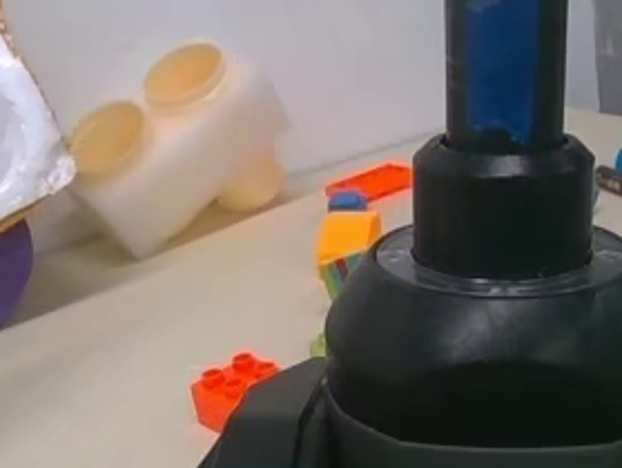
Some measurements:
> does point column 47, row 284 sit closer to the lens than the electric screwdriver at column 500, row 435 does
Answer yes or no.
no
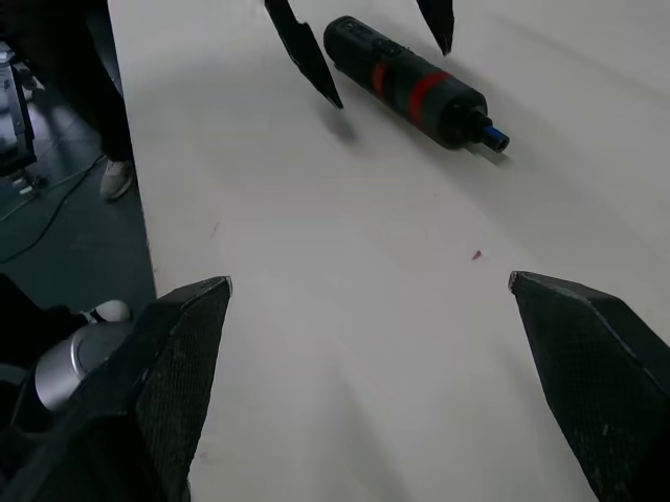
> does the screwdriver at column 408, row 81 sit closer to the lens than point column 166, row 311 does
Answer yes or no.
no
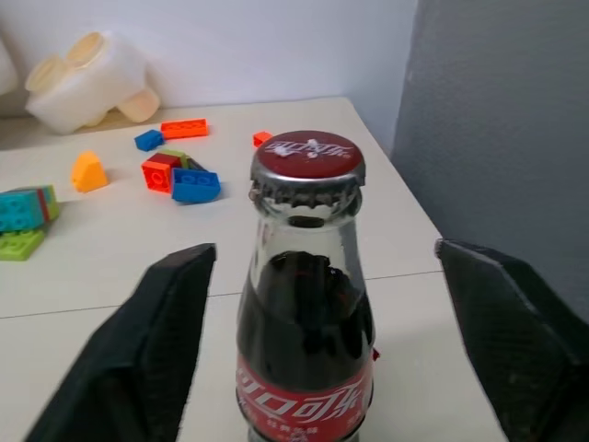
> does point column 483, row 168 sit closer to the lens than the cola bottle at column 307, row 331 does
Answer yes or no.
no
